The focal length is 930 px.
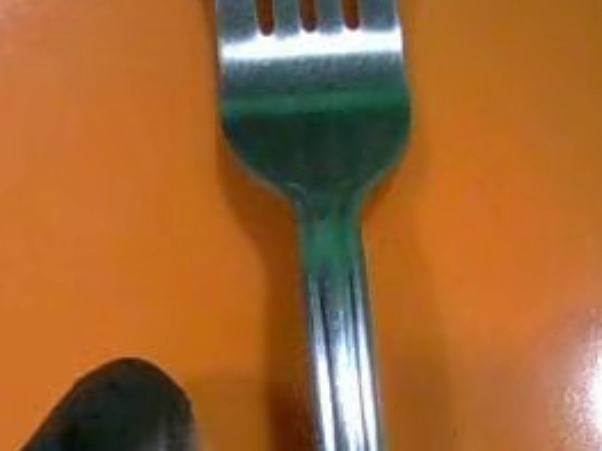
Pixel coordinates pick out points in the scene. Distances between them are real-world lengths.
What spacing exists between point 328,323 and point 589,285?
31 millimetres

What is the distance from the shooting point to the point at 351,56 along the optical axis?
0.377ft

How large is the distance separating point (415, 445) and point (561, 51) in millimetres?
53

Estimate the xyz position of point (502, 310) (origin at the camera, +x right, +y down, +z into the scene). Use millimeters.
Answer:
(23, 10, 104)

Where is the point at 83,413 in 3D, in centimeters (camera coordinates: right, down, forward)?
(-2.1, 1.8, 9.0)

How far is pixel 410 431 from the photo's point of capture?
0.325ft

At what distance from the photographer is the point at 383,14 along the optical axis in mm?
117

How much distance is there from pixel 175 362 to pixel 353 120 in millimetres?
35

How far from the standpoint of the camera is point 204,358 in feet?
0.344

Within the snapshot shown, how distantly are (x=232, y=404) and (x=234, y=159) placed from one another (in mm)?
31

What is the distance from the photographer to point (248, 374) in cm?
10.4

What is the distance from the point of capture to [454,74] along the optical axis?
11.6cm

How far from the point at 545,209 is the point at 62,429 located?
0.060 meters

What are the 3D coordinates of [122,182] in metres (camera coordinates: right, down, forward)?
(-0.022, -0.005, 0.115)

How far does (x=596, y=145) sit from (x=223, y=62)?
0.047 meters

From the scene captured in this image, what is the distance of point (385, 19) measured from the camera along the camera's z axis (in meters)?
0.116

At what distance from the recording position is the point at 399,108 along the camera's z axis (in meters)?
0.110

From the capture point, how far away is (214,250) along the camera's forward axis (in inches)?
4.36
